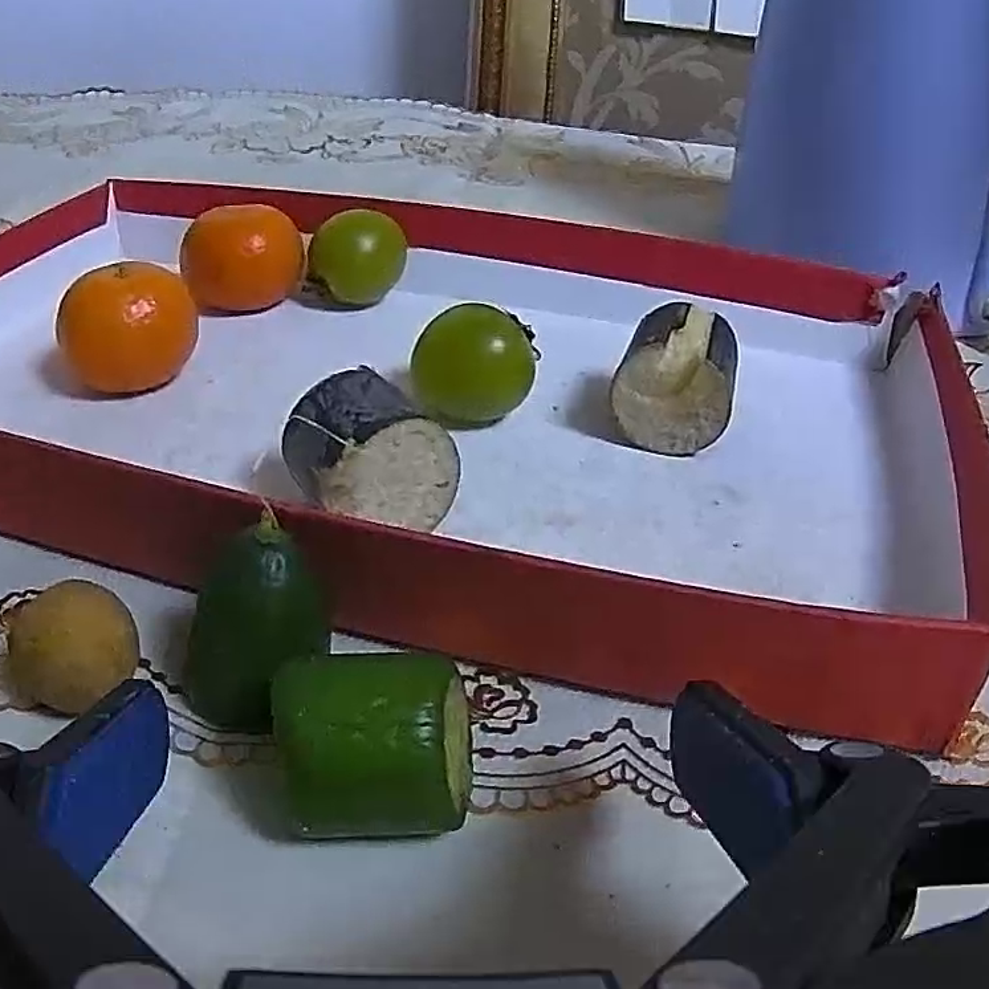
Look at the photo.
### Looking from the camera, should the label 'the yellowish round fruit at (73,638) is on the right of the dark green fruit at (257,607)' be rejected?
yes

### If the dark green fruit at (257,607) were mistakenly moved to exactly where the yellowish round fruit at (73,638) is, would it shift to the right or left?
left

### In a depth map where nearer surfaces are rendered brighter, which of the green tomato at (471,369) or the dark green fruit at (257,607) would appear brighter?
the dark green fruit

